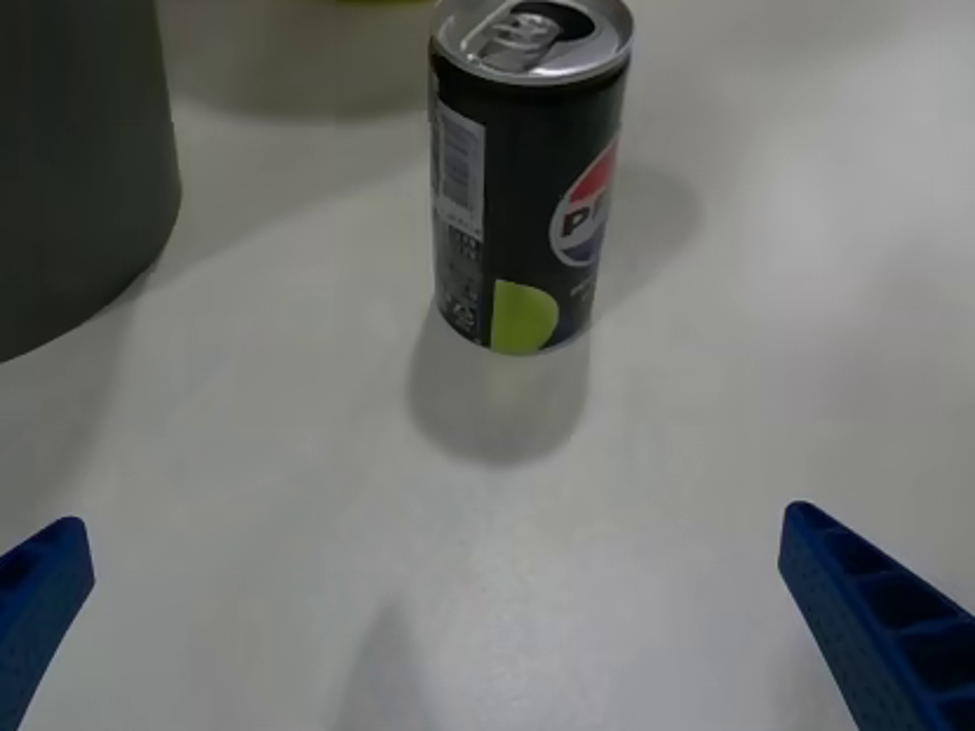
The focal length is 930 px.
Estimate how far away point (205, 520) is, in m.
0.253
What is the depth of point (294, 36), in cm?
42.5
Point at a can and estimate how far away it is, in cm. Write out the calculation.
Pixel: (527, 163)
Endpoints: (430, 150), (614, 176)
Apparent size = sqrt((614 - 430)^2 + (176 - 150)^2) = 186 px
True size: about 5.0 cm
Depth = focal length * true size / apparent size = 930 * 5.0 / 186 = 25.0 cm
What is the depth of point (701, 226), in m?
0.332
